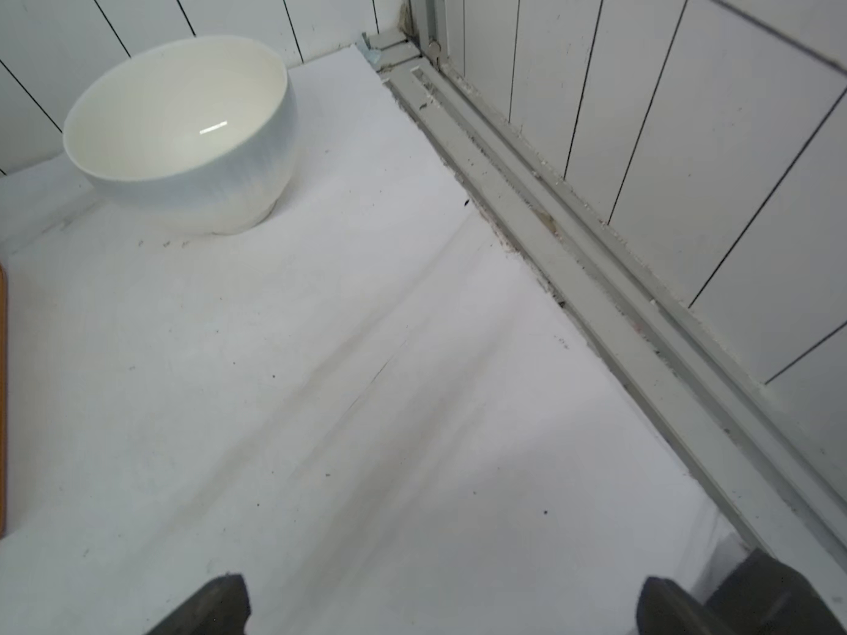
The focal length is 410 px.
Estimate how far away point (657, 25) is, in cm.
21.9
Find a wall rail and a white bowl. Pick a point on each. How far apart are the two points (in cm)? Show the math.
Wall rail: at (633, 305), depth ≈ 23.2 cm
White bowl: at (181, 133), depth ≈ 26.1 cm
Offset across the image ≈ 29.3 cm
Depth offset = 26.1 - 23.2 = 2.9 cm
Distance = sqrt(offset across the image^2 + depth offset^2) = sqrt(29.3^2 + 2.9^2) = 29.4 cm
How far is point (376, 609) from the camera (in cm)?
16.6
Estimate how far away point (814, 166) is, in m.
0.181
